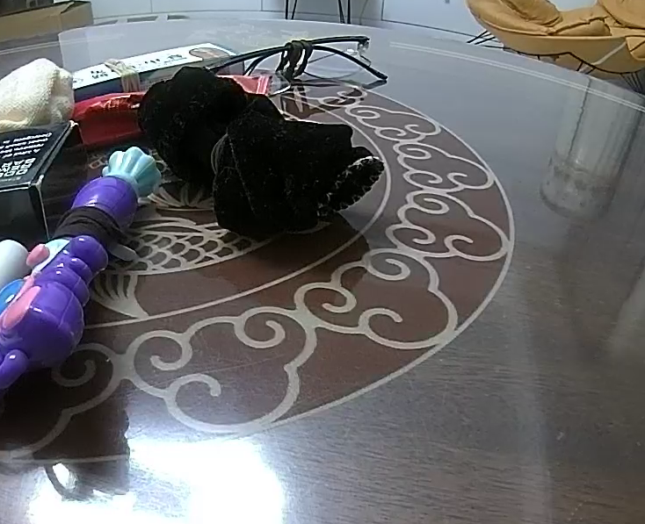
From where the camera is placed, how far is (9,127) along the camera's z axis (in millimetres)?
213

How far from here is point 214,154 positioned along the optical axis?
0.211 meters

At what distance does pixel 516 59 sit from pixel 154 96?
0.404 metres

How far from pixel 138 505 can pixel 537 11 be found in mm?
2258

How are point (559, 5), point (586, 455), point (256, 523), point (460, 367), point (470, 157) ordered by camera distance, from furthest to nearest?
point (559, 5) > point (470, 157) > point (460, 367) > point (586, 455) > point (256, 523)

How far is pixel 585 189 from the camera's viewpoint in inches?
10.63

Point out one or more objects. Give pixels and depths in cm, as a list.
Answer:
- dark wooden table [568, 383]: 15.6 cm
- purple toy wand [35, 312]: 11.6 cm
- cream knitted cloth [10, 103]: 21.9 cm
- red packet [106, 114]: 25.5 cm

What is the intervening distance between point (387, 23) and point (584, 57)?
1208 millimetres

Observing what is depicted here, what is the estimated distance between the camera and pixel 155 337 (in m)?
0.157

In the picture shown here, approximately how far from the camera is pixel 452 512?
0.388 feet

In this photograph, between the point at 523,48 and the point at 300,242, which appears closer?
the point at 300,242

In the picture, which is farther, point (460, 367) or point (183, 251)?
point (183, 251)

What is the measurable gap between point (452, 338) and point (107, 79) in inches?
9.74

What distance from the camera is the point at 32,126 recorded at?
21.9 cm

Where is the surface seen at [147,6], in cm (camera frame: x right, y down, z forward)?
(-89.0, -147.7, 266.9)

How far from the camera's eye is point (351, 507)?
117mm

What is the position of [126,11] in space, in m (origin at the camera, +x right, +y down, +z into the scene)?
(-1.012, -1.476, 2.688)

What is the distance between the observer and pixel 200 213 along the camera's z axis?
0.700 feet
